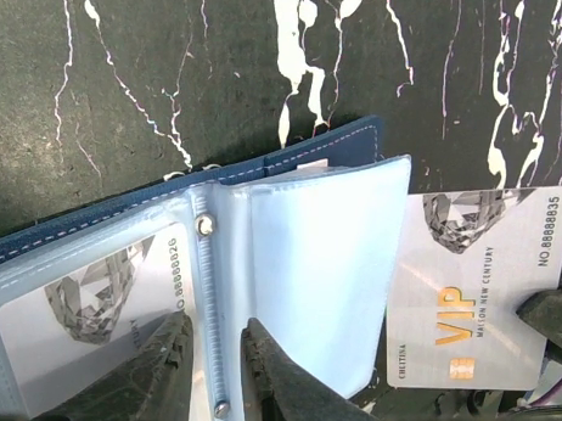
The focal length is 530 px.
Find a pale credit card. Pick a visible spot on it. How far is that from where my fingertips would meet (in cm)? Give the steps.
Where the fingertips would meet: pixel (213, 323), depth ≈ 14.9 cm
Pale credit card: pixel (483, 242), depth ≈ 16.7 cm
Forward = object depth - fingertip depth = 16.7 - 14.9 = 1.8 cm
Right of the fingertips ≈ 8.6 cm
Down from the fingertips ≈ -2.3 cm
Straight-line distance = √(forward² + right² + down²) = √(1.8² + 8.6² + (-2.3)²) = 9.1 cm
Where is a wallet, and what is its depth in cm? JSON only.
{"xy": [258, 237], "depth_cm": 14.6}
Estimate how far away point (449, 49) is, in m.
0.204
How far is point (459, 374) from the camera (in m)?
0.195
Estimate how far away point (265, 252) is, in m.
0.148
